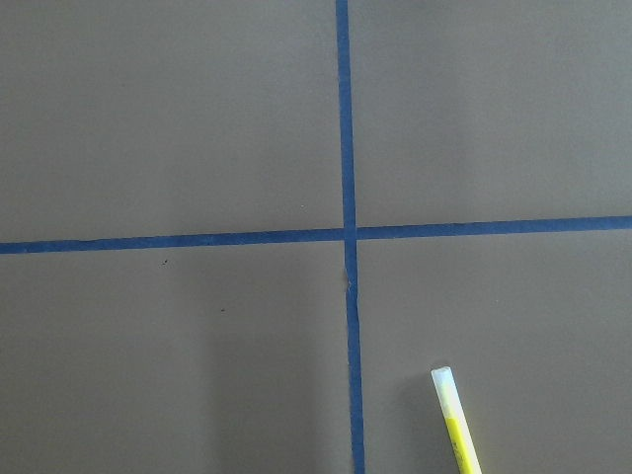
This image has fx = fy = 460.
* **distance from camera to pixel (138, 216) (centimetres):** 39.6
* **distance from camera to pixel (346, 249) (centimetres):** 37.8
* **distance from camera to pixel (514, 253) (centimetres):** 36.6
